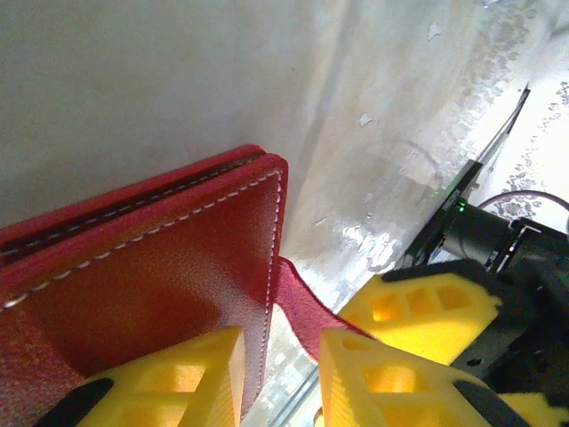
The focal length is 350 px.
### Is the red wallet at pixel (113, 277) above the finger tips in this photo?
yep

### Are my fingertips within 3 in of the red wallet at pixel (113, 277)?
yep

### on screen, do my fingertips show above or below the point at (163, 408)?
above

